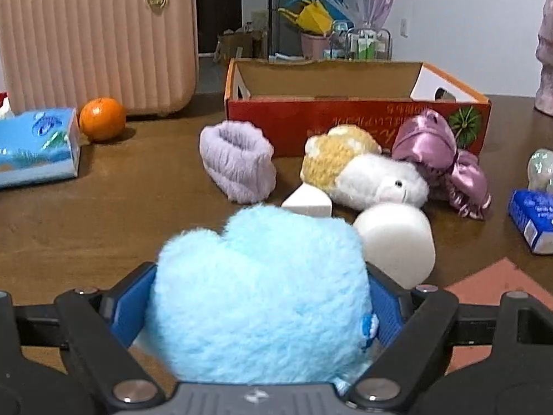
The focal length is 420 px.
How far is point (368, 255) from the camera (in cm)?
26.2
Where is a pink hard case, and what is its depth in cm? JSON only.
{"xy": [100, 35], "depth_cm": 53.7}
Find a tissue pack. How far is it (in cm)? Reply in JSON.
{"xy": [21, 149], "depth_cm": 40.4}
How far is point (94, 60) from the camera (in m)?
0.552
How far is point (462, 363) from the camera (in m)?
0.179
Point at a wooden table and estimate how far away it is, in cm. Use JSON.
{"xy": [39, 228], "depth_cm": 35.1}
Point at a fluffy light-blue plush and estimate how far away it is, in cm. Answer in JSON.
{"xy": [261, 296], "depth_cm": 11.5}
